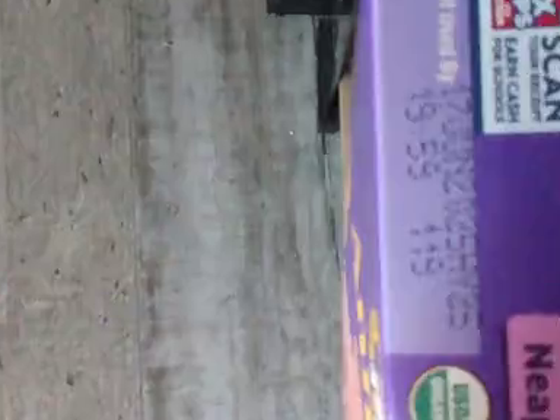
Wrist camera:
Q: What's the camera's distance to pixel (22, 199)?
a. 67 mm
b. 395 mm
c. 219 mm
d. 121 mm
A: b
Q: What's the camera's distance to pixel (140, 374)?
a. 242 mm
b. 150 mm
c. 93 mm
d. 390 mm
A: d
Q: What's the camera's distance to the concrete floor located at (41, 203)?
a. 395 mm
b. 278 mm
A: a
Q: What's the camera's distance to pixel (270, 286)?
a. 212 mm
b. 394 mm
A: b
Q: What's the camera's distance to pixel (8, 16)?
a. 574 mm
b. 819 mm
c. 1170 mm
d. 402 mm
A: d
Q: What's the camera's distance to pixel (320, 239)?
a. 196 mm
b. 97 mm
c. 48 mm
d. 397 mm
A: d
